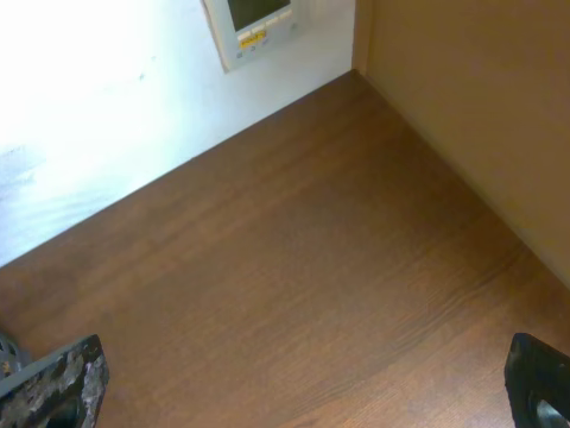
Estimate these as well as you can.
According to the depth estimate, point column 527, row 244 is 20.8 inches from the camera.
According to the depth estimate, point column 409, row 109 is 24.2 inches from the camera.
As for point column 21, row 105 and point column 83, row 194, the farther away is point column 83, row 194.
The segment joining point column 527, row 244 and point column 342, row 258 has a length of 10.5 inches.
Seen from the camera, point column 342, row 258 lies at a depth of 21.4 inches.
